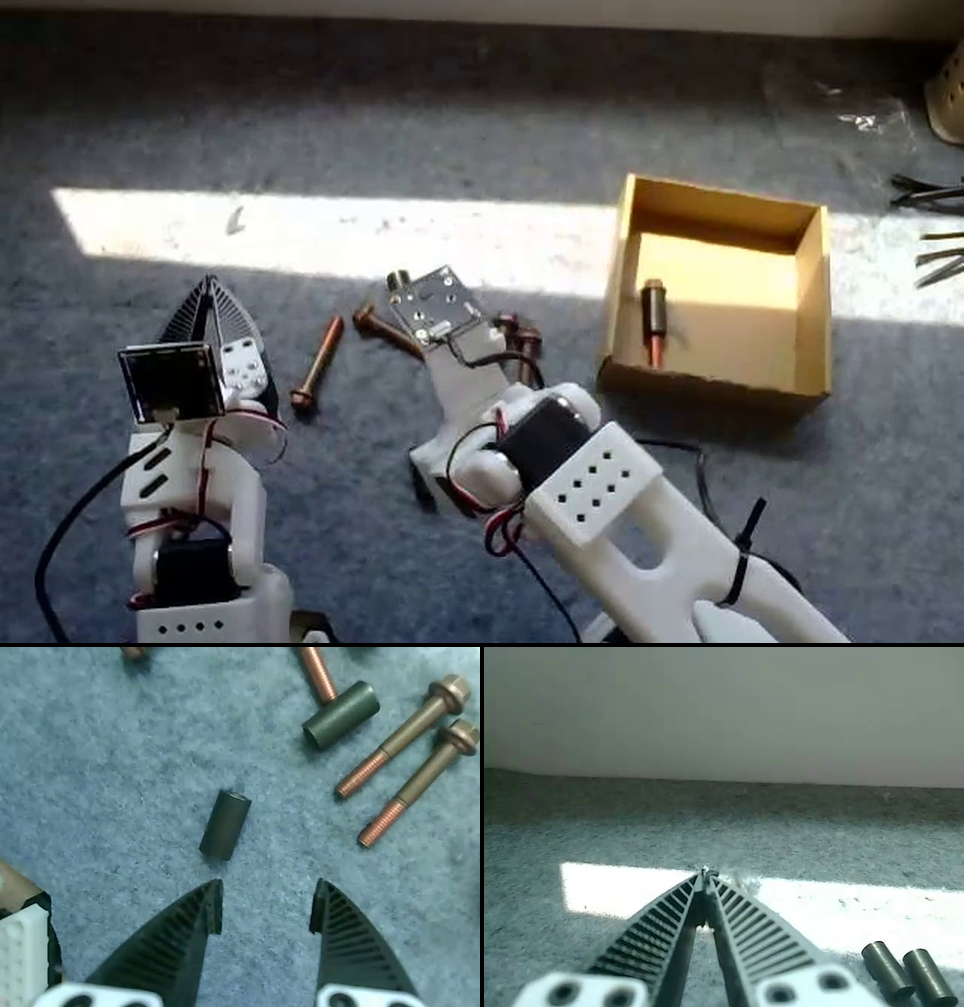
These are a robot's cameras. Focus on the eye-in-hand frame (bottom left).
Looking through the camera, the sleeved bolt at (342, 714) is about 16.0 cm away.
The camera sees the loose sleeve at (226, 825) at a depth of 17.1 cm.
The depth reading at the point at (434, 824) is 17.6 cm.
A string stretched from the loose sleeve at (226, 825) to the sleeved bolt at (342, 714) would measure 7.6 cm.
